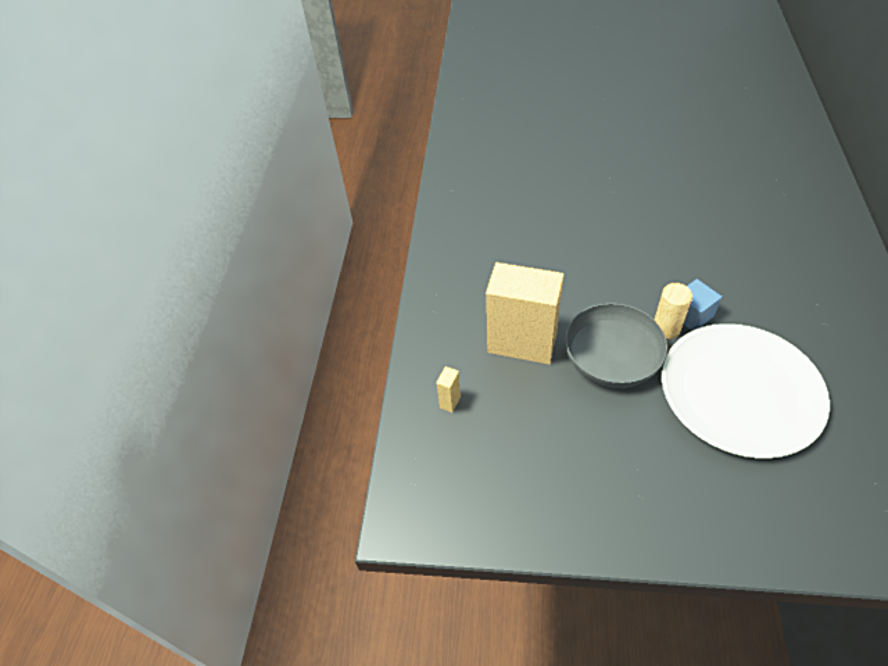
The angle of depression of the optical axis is 52°.
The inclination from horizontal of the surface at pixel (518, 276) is 0°.
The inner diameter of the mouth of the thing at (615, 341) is 0.11m.
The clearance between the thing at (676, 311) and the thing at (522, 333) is 0.11m.
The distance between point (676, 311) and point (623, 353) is 0.07m.
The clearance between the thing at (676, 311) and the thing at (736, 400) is 0.01m.
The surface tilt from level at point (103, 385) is 90°.
